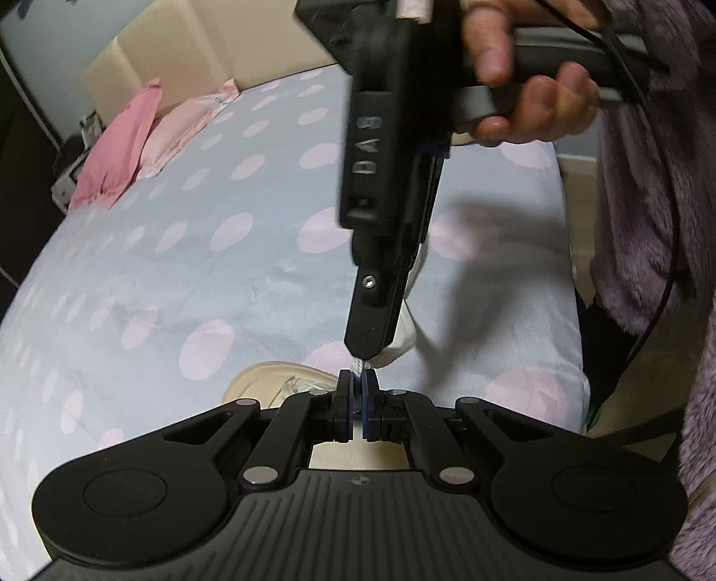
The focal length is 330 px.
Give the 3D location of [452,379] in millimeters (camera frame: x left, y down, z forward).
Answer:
(-69, 60, 237)

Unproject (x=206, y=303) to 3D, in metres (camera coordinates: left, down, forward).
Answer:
(0.179, 0.005, 0.362)

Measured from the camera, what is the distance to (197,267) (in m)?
0.408

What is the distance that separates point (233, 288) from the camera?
36.0cm

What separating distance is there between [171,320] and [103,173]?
92.2cm

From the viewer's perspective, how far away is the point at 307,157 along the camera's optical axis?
487mm

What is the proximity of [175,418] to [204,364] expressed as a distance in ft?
0.212

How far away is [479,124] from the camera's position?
0.127 meters

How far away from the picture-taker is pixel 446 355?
25.0 cm

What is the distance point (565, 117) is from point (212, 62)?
48.23 inches

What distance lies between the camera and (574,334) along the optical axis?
0.751 ft

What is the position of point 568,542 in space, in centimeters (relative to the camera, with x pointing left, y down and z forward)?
(-3.4, 4.0, 3.6)

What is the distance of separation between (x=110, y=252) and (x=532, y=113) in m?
0.760

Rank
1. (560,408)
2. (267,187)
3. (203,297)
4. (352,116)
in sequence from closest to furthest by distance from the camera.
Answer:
(352,116)
(560,408)
(203,297)
(267,187)

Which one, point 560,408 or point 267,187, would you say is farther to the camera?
point 267,187

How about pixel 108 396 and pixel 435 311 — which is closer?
pixel 435 311

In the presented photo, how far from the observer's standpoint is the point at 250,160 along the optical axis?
557 mm

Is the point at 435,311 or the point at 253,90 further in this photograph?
the point at 253,90

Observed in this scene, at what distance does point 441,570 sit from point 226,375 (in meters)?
0.293

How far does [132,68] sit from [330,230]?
136.8 cm

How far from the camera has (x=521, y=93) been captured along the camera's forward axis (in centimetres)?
11.2

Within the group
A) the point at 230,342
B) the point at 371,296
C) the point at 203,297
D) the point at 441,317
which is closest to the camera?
the point at 371,296

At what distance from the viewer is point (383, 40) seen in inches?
3.43
